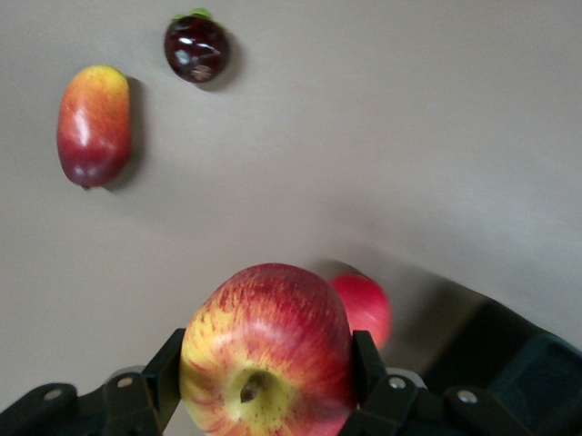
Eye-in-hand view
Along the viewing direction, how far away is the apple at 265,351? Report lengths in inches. Its depth is about 4.8in.
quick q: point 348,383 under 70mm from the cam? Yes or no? no
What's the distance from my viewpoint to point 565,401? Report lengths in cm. That's 40.4cm.
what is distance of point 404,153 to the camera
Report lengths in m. Its depth is about 0.367m.
